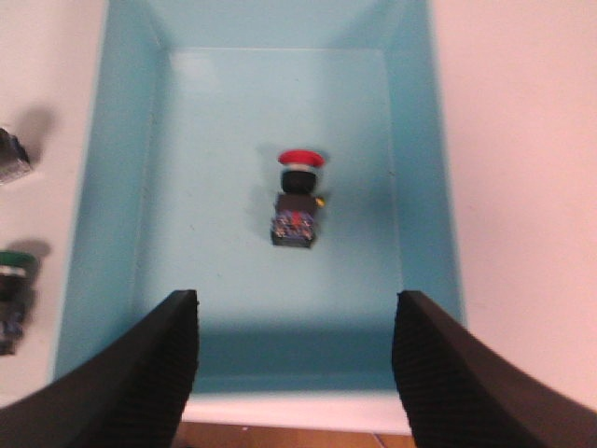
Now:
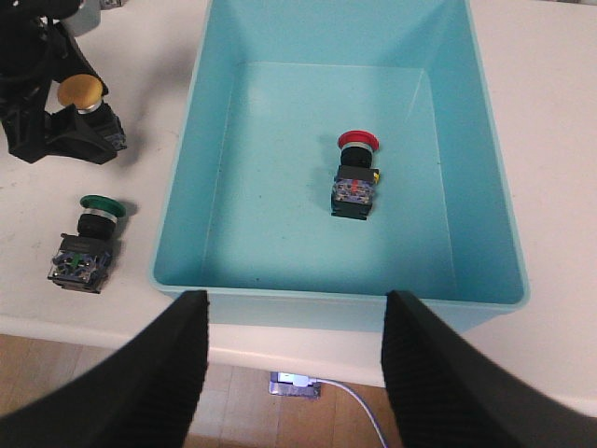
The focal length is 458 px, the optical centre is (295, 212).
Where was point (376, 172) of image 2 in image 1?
[319, 198]
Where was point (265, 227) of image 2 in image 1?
[198, 264]
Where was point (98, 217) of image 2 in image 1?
[0, 274]
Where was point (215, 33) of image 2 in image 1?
[119, 33]
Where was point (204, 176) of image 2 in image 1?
[121, 217]
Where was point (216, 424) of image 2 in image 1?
hidden
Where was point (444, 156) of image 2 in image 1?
[397, 168]
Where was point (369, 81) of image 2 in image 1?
[316, 70]
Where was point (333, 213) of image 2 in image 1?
[274, 243]
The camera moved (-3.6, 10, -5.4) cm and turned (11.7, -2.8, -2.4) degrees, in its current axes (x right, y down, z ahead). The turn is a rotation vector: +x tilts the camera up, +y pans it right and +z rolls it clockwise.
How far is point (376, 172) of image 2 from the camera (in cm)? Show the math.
Same point in image 1: (319, 198)
Lens distortion: small
Corrected for the turn = (319, 198) rotated by (-11.7, 2.8, 2.4) degrees = (341, 294)
Disparity in y = 294 - 172 = 122 px
Pixels from centre = 294 - 212 = 82 px
Depth = (focal length * move down - pixels from centre * move ahead) / disparity = (458 * 10 - 82 * (-5.4)) / 122 = (4580 - (-442.8)) / 122 = 5022.8 / 122 = 41.2 cm
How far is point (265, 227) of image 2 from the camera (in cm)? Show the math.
Same point in image 1: (198, 264)
Lens distortion: small
Corrected for the turn = (198, 264) rotated by (-11.7, 2.8, 2.4) degrees = (213, 358)
Disparity in y = 358 - 227 = 131 px
Pixels from centre = 358 - 212 = 146 px
Depth = (focal length * move down - pixels from centre * move ahead) / disparity = (458 * 10 - 146 * (-5.4)) / 131 = (4580 - (-788.4)) / 131 = 5368.4 / 131 = 41.0 cm
